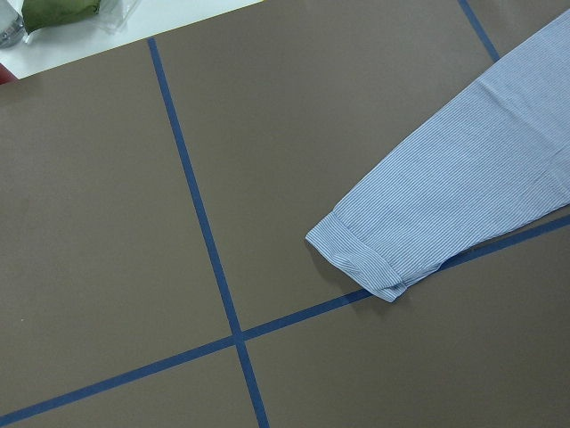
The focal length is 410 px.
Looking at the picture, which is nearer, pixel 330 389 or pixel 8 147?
pixel 330 389

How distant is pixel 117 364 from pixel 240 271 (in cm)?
15.9

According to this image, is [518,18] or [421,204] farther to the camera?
[518,18]

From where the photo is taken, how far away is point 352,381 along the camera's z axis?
0.418 meters

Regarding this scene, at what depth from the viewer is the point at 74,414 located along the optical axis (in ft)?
1.380

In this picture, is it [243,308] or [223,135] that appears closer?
[243,308]

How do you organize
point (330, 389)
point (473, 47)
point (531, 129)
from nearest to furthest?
point (330, 389), point (531, 129), point (473, 47)

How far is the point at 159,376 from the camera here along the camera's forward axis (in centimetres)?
42.7

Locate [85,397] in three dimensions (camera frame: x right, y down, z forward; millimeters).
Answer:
(-205, 186, 425)

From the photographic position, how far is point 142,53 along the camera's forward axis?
53.6cm

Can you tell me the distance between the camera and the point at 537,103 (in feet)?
1.611

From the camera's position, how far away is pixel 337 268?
0.450m

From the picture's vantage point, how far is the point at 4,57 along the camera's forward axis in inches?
25.89

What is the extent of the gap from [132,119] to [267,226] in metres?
0.218

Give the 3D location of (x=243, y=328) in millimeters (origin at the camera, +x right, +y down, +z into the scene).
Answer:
(-44, 118, 437)

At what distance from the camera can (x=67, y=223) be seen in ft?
1.566

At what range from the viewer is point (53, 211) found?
1.581ft

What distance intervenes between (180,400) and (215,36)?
1.435 feet

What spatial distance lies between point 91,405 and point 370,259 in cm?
32.4

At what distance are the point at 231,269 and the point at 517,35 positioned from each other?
45.8cm

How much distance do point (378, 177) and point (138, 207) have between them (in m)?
0.279

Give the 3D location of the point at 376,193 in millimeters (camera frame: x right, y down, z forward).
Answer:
(103, -26, 469)

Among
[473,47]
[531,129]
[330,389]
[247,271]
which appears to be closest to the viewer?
[330,389]
